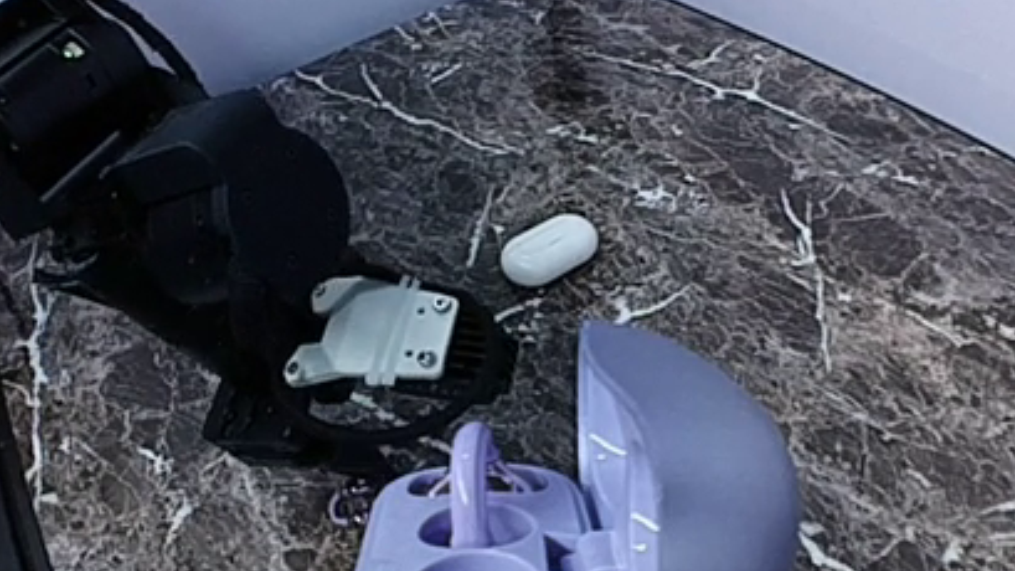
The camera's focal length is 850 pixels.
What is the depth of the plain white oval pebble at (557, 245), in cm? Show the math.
True size ≈ 6.5 cm
Edge pixels: (505, 275), (591, 226)
Size in pixels = √((591 - 505)² + (275 - 226)²) = 99 px
Depth = focal length × true size / size in pixels = 850 × 6.5 / 99 = 55.8 cm
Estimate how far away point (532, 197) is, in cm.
61.4
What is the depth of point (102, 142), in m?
0.307
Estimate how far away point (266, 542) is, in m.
0.416
